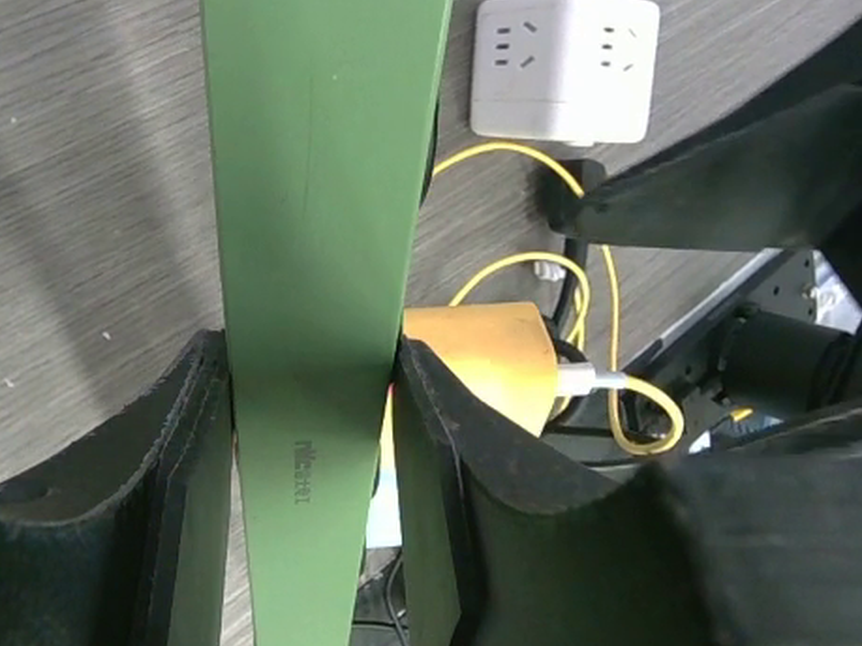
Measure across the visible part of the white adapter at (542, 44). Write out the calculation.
Actual size: about 7.2 cm
Edge pixels: (475, 38), (654, 54)
Size in pixels = sqrt((654 - 475)^2 + (54 - 38)^2) = 180 px
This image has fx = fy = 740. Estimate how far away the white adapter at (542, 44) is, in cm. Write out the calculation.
Depth = focal length * actual size / size in pixels = 740 * 7.2 / 180 = 29.6 cm
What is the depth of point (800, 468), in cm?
3.5
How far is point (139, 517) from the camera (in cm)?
7.1
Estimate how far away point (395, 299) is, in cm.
11.6
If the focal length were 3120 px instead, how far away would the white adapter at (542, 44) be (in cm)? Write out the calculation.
Depth = focal length * actual size / size in pixels = 3120 * 7.2 / 180 = 124.8 cm
